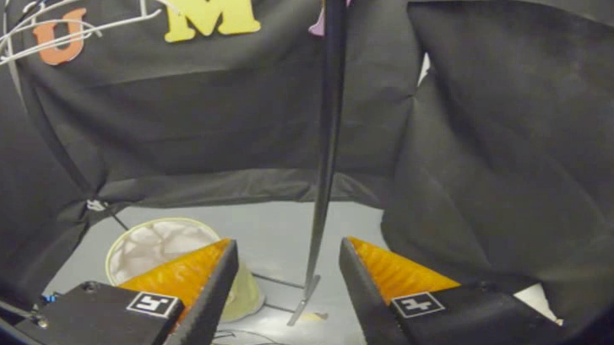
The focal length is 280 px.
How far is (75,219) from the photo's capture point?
92.3cm

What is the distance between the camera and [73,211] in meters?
0.906

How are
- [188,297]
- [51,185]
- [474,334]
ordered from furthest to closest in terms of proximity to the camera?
[51,185], [188,297], [474,334]

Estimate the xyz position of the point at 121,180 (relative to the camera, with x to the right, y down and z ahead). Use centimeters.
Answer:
(-84.9, 4.2, 107.3)

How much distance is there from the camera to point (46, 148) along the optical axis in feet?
2.339

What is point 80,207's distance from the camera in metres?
0.929

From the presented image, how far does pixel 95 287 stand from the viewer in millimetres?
76

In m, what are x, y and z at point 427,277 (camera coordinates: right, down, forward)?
(0.057, 0.054, 0.111)

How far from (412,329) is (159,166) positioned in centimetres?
127.6

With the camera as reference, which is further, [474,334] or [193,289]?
[193,289]

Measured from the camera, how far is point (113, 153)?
984mm

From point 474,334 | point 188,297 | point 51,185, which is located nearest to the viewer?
point 474,334

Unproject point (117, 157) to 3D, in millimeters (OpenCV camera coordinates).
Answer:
(-815, -79, 1004)

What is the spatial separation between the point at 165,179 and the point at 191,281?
124.4 centimetres

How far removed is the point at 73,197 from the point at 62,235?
0.787ft

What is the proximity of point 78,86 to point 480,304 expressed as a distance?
1.191 meters

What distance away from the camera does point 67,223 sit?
0.887 meters

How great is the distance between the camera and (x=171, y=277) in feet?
0.354

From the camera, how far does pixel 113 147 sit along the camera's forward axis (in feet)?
3.172

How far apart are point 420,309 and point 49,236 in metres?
1.442

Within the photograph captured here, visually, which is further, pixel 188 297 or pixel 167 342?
pixel 188 297

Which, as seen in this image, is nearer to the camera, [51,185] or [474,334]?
[474,334]

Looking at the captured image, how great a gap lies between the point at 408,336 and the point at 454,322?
0.054ft
